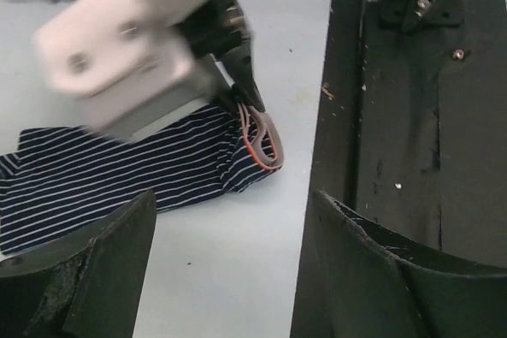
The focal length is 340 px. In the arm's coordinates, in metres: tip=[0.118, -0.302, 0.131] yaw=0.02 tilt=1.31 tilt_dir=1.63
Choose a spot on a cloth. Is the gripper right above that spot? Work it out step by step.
Cloth: at (67, 176)
Where the gripper would land: (258, 248)
Offset right in the image: about -0.164 m
Offset up in the image: about 0.063 m
Image right, in the arm's axes = (cos(yaw), sin(yaw)) = (cos(0.02), sin(0.02)) = (1.000, 0.020)
Image up, in the arm's axes = (-sin(yaw), cos(yaw)) = (-0.020, 1.000)
Move = offset right * image right + offset up * image up = -0.164 * (1.000, 0.020) + 0.063 * (-0.020, 1.000) = (-0.165, 0.060) m
Goal = tip + move = (0.118, -0.302) + (-0.165, 0.060) = (-0.047, -0.242) m
Distance to move = sqrt((-0.165)^2 + 0.060^2) = 0.176 m
Lined up (within 0.02 m)? 0.176 >= 0.02, so no
